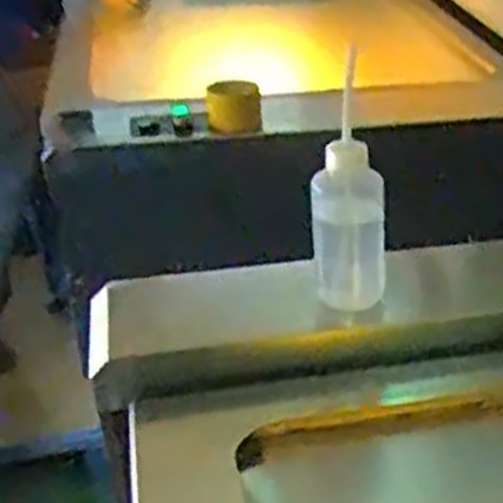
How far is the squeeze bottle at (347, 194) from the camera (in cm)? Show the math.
Endpoints: (352, 44), (352, 313)
Physical span ≈ 28.7 cm
Apparent span = 313 - 44 = 269 px
Focal length ≈ 980 px
Depth = focal length × physical span / apparent span = 980 × 28.7 / 269 = 104.6 cm
